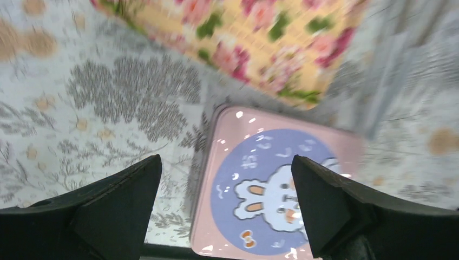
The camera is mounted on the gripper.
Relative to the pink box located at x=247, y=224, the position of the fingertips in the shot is higher.
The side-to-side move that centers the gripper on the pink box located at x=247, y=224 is 0.022 meters right.
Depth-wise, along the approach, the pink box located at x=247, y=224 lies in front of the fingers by 0.011 meters.
